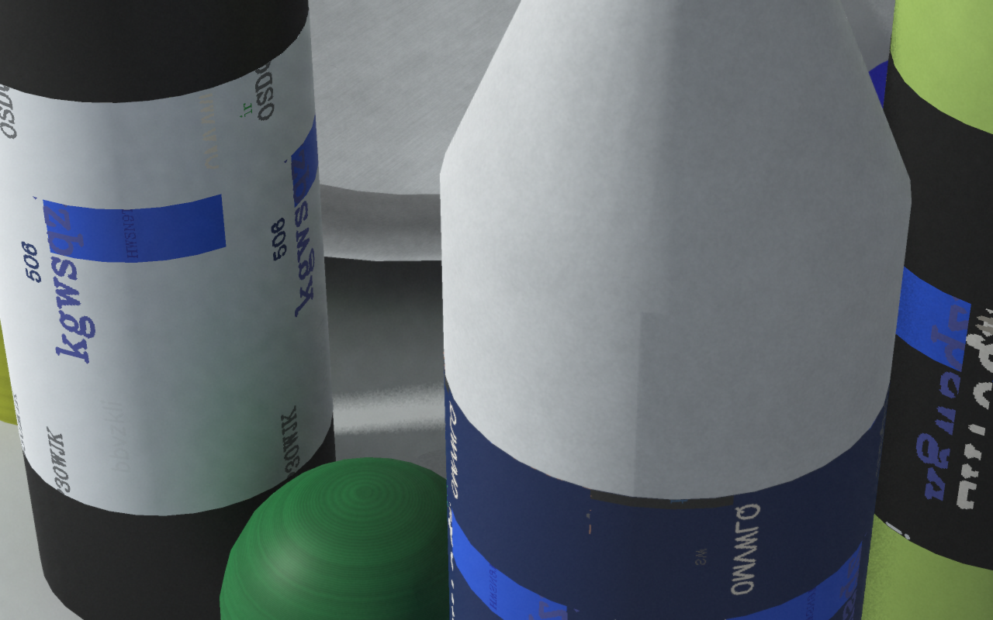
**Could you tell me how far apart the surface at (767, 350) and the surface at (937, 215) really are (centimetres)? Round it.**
14

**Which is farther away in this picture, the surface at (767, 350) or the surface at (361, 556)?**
surface at (361, 556)

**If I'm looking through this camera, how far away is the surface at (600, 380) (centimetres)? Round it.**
34

